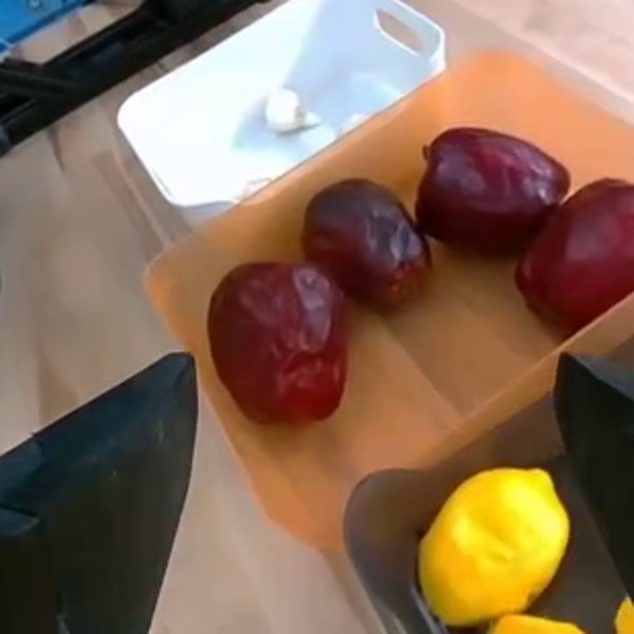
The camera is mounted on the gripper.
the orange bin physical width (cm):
26.2
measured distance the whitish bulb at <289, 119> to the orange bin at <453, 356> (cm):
22.5
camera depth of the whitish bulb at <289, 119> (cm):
48.8
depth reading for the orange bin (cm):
36.0
